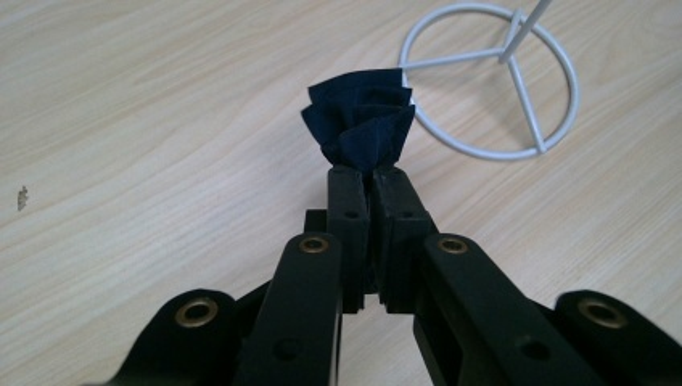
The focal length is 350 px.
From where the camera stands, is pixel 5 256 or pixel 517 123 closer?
pixel 5 256

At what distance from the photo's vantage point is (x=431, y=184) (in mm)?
236

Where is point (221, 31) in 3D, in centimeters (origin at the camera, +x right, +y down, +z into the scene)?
(-9.0, -12.2, 26.1)

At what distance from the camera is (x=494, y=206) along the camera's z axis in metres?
0.235

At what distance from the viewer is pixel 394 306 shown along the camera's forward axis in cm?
8.9

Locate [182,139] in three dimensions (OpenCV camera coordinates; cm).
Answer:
(-10.6, -3.6, 23.3)

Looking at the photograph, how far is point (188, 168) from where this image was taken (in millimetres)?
227

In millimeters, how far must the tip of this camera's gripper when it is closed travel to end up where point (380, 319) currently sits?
121

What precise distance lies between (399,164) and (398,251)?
16.0 centimetres

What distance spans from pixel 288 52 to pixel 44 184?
183mm

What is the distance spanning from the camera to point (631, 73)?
27.9 centimetres

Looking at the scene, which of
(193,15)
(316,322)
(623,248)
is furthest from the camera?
(193,15)

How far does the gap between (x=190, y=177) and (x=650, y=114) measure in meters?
0.342

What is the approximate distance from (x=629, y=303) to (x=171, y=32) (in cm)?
36.5

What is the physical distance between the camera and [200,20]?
10.34 inches

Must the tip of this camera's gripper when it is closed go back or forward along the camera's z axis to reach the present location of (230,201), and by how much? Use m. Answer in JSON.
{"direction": "forward", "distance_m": 0.111}

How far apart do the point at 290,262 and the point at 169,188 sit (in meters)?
0.182

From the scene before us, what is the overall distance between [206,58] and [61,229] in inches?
5.74

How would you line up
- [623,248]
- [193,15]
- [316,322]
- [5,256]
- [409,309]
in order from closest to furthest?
1. [316,322]
2. [409,309]
3. [5,256]
4. [623,248]
5. [193,15]

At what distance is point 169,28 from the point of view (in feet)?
0.849

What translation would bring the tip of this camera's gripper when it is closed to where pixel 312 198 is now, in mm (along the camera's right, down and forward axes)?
(-28, 1, 115)

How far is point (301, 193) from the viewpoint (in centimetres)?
22.7

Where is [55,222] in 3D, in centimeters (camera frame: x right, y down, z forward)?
(-17.3, 1.8, 21.0)

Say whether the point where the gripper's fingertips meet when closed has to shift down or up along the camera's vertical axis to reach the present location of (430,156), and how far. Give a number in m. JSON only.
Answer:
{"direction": "up", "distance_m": 0.027}

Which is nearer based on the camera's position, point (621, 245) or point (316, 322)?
point (316, 322)

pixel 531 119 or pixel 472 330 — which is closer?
pixel 472 330

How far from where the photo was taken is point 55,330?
192 millimetres
